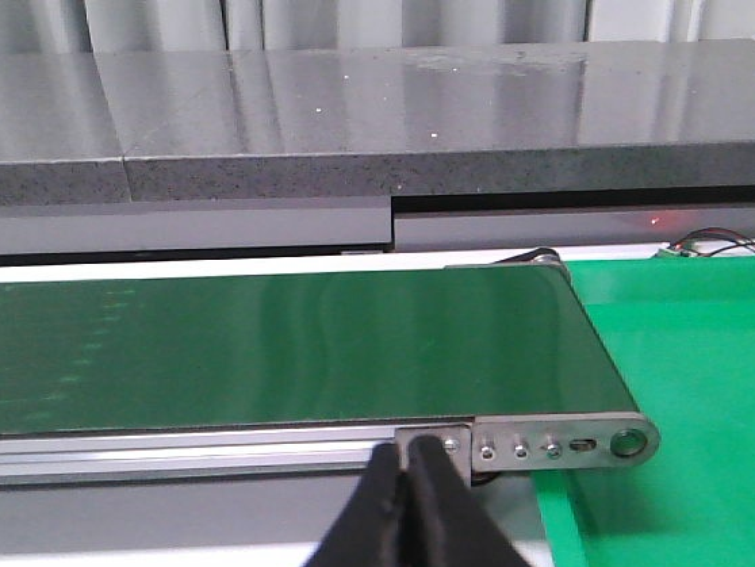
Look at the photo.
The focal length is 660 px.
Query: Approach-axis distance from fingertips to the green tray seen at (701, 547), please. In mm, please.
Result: About 153 millimetres, forward only.
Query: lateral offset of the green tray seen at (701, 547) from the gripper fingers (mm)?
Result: Around 133 millimetres to the right.
